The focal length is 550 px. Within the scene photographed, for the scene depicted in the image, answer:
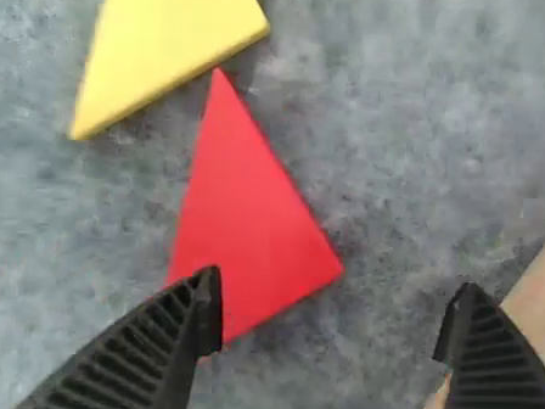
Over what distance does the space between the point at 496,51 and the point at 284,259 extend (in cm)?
8.8

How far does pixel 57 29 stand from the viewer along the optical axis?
186 mm

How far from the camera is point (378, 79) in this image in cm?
16.8

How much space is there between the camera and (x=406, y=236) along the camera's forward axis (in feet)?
0.543

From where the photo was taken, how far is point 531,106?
16.1 cm

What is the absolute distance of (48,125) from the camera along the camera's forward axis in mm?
186

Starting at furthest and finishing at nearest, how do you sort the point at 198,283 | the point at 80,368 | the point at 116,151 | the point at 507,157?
1. the point at 116,151
2. the point at 507,157
3. the point at 198,283
4. the point at 80,368

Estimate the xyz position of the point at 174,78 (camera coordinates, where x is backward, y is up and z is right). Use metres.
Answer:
(-0.172, 0.040, -0.031)

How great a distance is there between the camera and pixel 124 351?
99 mm

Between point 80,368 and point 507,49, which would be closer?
point 80,368

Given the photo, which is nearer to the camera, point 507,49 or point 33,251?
point 507,49

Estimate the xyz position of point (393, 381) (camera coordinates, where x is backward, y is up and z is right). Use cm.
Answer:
(-16.6, -5.3, 3.6)

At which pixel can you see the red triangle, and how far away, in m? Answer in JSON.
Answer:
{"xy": [252, 216], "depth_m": 0.171}

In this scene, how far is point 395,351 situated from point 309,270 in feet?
0.114

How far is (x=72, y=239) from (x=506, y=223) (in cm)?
13.7

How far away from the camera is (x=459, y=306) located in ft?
0.398

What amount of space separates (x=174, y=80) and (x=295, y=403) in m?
0.107

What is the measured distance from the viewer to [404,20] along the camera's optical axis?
16.8cm
